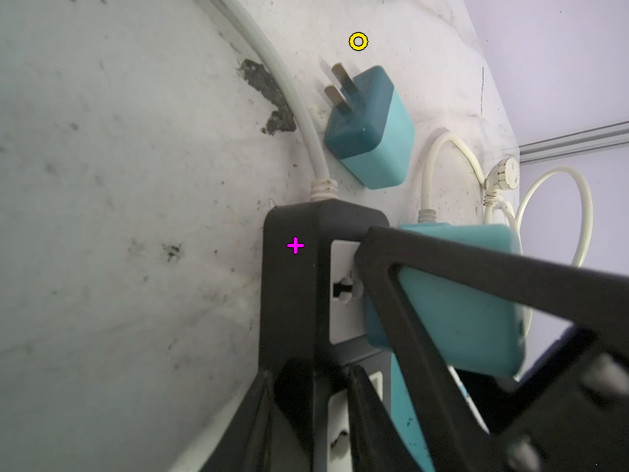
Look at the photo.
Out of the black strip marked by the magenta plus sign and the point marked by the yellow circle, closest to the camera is the black strip marked by the magenta plus sign.
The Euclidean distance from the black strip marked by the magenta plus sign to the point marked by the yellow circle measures 137 millimetres.
